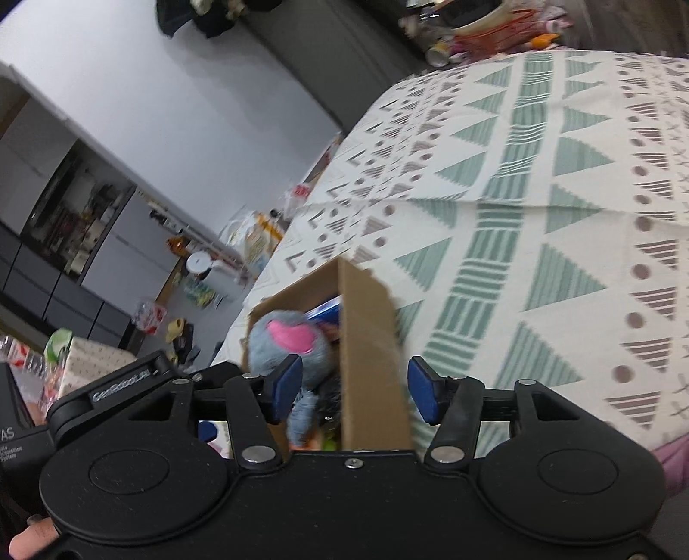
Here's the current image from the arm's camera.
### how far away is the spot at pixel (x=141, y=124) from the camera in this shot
99.6 cm.

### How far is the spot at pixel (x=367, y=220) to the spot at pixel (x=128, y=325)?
291.8 cm.

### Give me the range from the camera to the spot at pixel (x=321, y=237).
51.6 cm.

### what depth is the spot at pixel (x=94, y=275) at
181.0 cm.

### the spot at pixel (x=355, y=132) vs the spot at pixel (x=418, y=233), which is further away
The spot at pixel (x=355, y=132).

